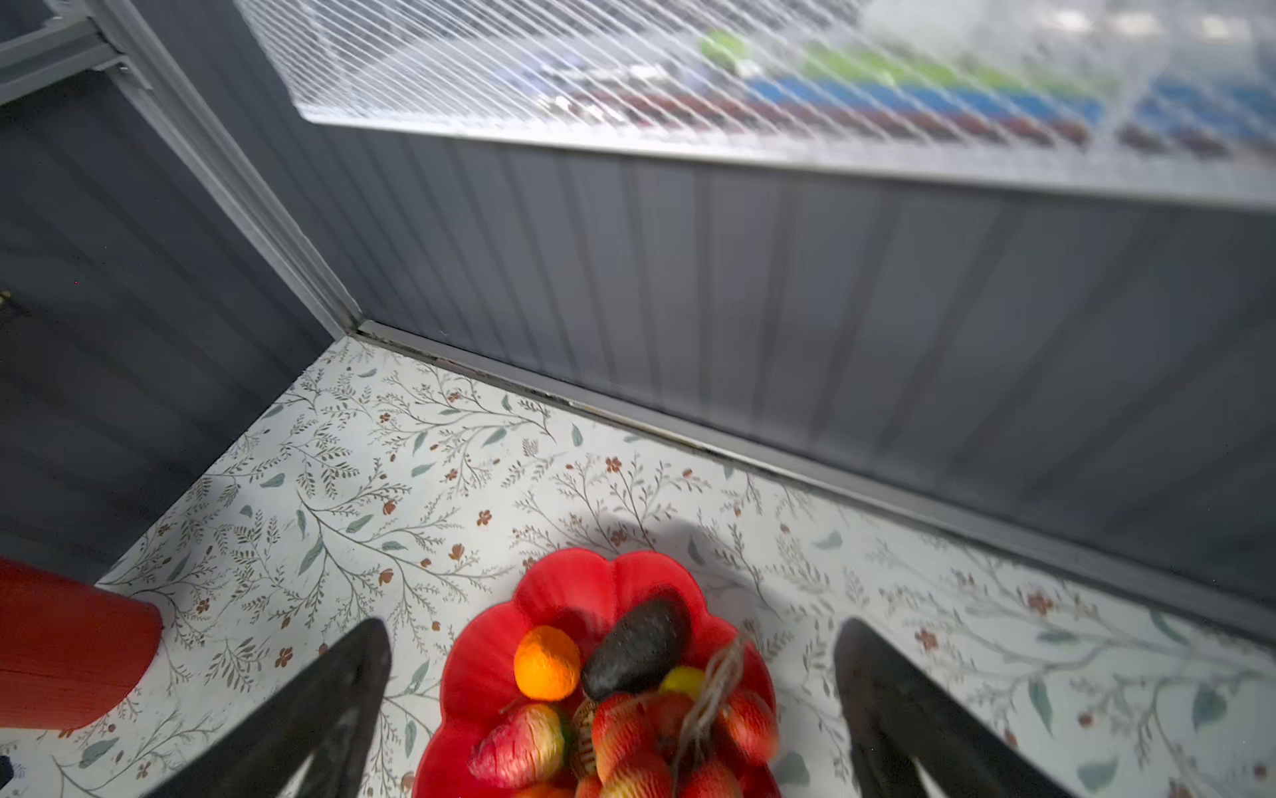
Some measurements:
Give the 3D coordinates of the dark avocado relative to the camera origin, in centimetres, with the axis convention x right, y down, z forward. 1.9, 18.3, 33.1
